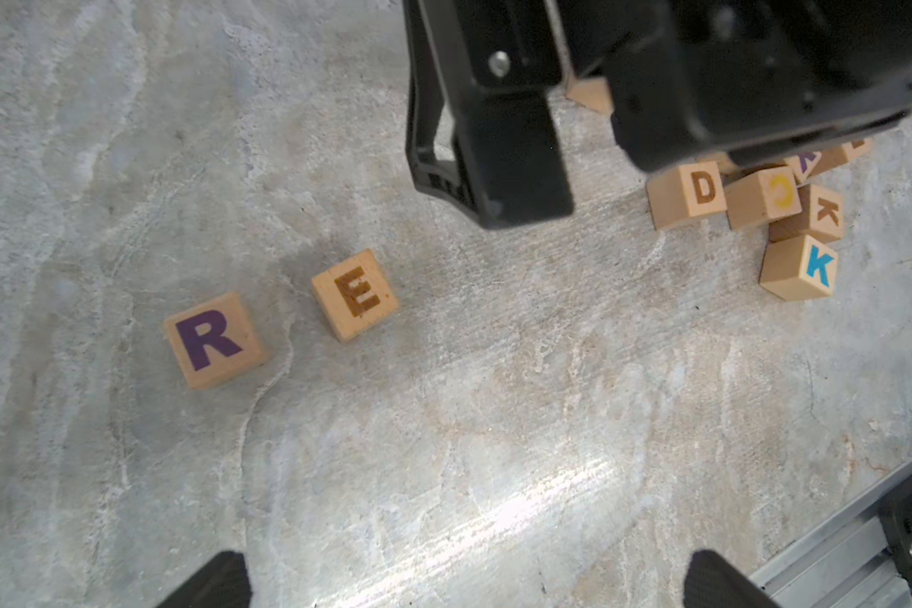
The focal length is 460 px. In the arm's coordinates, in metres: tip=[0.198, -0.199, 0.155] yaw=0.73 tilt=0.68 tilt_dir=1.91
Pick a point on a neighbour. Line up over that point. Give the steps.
Neighbour: at (761, 199)
Where the gripper would land: (385, 456)
Offset right in the image ≈ 0.229 m
Offset up in the image ≈ 0.141 m
Image right, in the arm's axes = (cos(yaw), sin(yaw)) = (cos(0.73), sin(0.73)) = (0.745, 0.667)
Image up, in the arm's axes = (-sin(yaw), cos(yaw)) = (-0.667, 0.745)
Move = offset right × image right + offset up × image up = 0.229 × (0.745, 0.667) + 0.141 × (-0.667, 0.745) = (0.077, 0.258) m
Goal = tip + move = (0.198, -0.199) + (0.077, 0.258) = (0.275, 0.059) m
Length of the move = √(0.077² + 0.258²) = 0.269 m
Lined up to begin with (within 0.02 m)? 0.269 ≥ 0.02, so no
